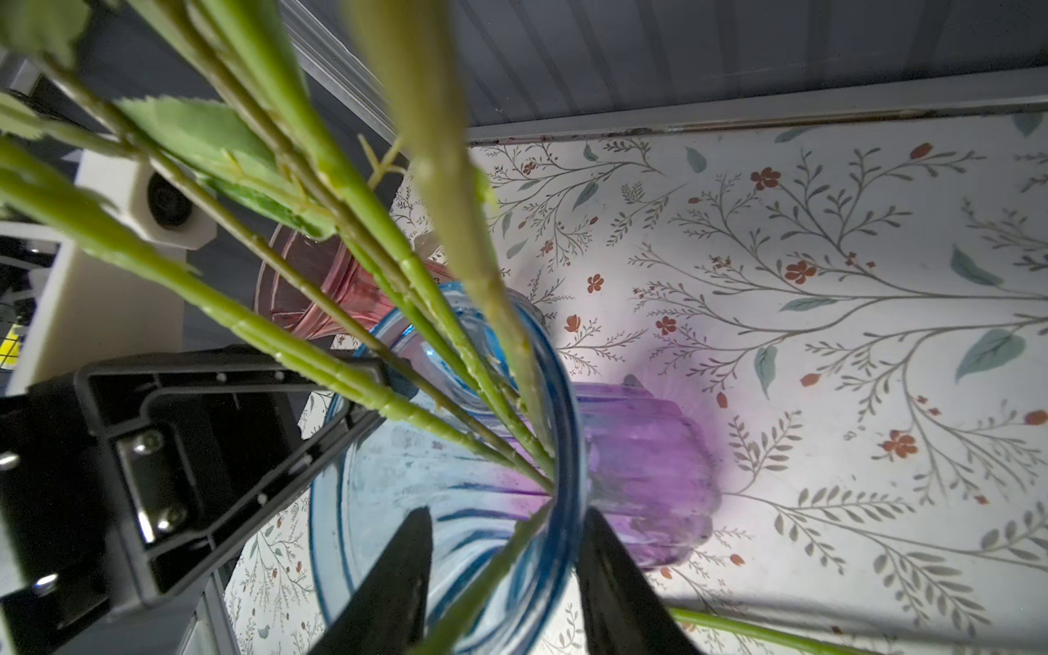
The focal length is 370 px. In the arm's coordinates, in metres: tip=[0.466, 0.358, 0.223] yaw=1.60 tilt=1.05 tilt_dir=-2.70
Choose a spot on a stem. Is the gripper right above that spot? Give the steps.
Stem: pixel (693, 617)
Where the gripper would land: (675, 515)
Gap right in the image ≈ 0.000 m
Gap up in the image ≈ -0.053 m
Image right, in the arm's axes = (cos(yaw), sin(yaw)) = (cos(1.60), sin(1.60)) = (-0.029, 1.000)
Image up, in the arm's axes = (-sin(yaw), cos(yaw)) = (-1.000, -0.029)
Move = gap right × image right + gap up × image up = 0.000 × (-0.029, 1.000) + (-0.053) × (-1.000, -0.029) = (0.053, 0.002) m
Goal = tip + move = (0.466, 0.358) + (0.053, 0.002) = (0.519, 0.360) m
Distance to move = √(0.053² + 0.002²) = 0.053 m
Lined up (within 0.02 m)? 0.053 ≥ 0.02, so no
